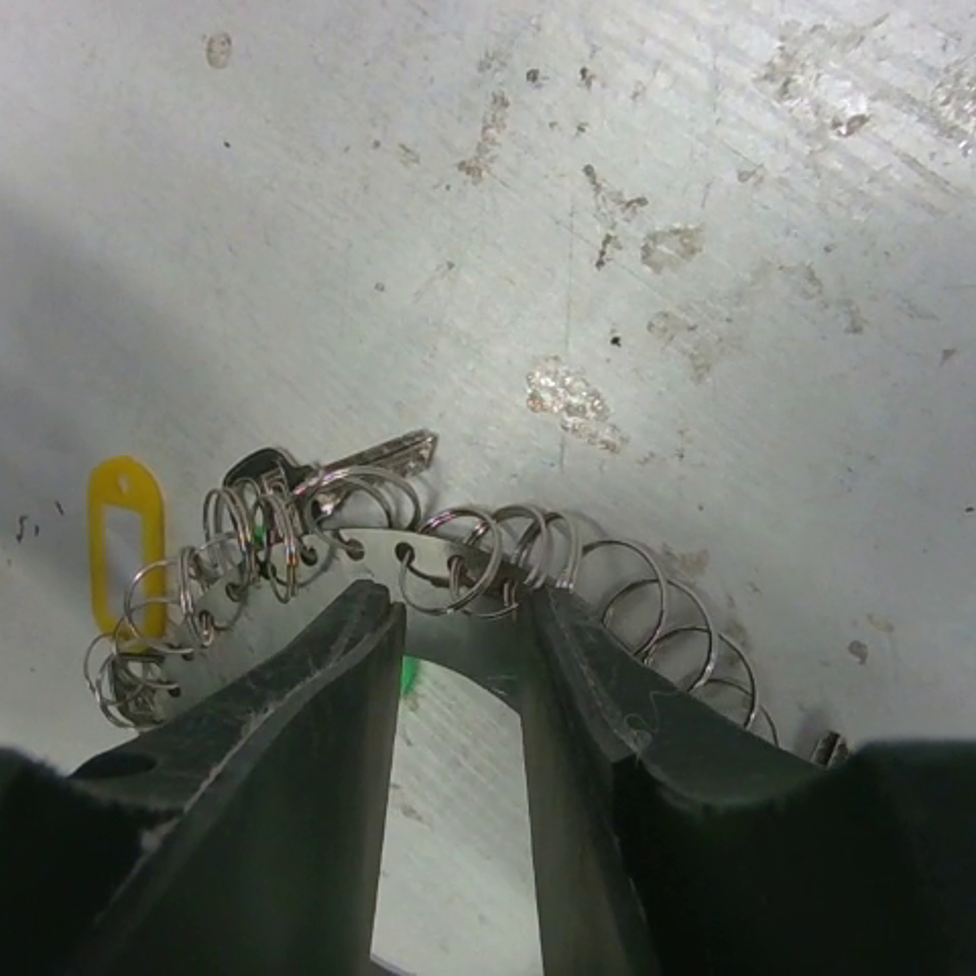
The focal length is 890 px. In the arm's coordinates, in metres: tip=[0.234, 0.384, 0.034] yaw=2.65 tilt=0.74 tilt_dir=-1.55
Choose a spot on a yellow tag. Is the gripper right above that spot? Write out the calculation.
Yellow tag: at (123, 489)
Where the gripper would land: (513, 550)
Offset right in the image ~ -0.101 m
Offset up in the image ~ 0.002 m
Image right, in the arm's axes = (cos(yaw), sin(yaw)) = (cos(2.65), sin(2.65)) = (-0.882, 0.472)
Image up, in the arm's axes = (-sin(yaw), cos(yaw)) = (-0.472, -0.882)
Move = offset right * image right + offset up * image up = -0.101 * (-0.882, 0.472) + 0.002 * (-0.472, -0.882) = (0.088, -0.049) m
Goal = tip + move = (0.234, 0.384) + (0.088, -0.049) = (0.322, 0.335) m
Length of the move = sqrt(0.088**2 + (-0.049)**2) = 0.101 m
Lined up (within 0.02 m)? 0.101 >= 0.02, so no
